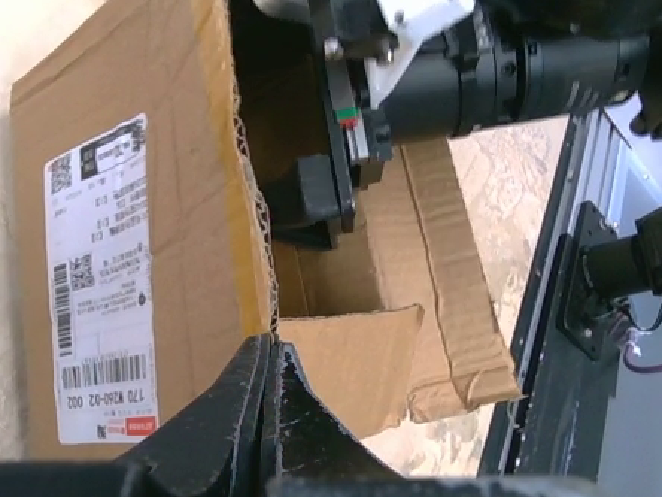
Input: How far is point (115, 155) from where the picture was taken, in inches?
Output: 8.5 in.
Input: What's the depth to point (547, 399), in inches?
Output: 22.3 in.
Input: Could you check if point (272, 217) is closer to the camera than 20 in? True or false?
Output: True.
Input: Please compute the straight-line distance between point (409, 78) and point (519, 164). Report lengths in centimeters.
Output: 48.6 cm.
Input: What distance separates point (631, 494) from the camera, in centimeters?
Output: 60.8 cm.
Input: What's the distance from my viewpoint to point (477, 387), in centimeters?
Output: 24.3 cm.
